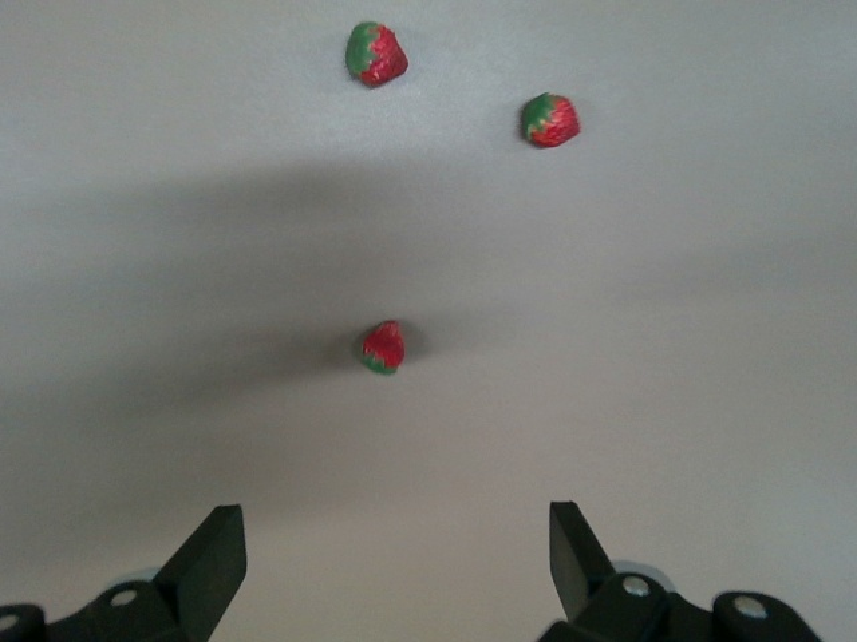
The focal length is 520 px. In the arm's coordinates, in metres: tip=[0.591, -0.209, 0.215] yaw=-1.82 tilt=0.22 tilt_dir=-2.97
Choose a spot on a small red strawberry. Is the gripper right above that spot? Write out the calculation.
Small red strawberry: pixel (384, 344)
Going straight down, the gripper lands at: (385, 310)
Offset right in the picture ≈ -0.002 m
Offset up in the picture ≈ -0.018 m
Picture right, in the arm's axes = (cos(yaw), sin(yaw)) = (cos(-1.82), sin(-1.82)) = (-0.247, -0.969)
Picture up, in the arm's axes = (-sin(yaw), cos(yaw)) = (0.969, -0.247)
Move = offset right × picture right + offset up × picture up = -0.002 × (-0.247, -0.969) + (-0.018) × (0.969, -0.247) = (-0.017, 0.006) m
Goal = tip + move = (0.591, -0.209) + (-0.017, 0.006) = (0.574, -0.203) m
Distance to move = √((-0.017)² + 0.006²) = 0.018 m
Lined up (within 0.02 m)? 0.018 < 0.02, so yes
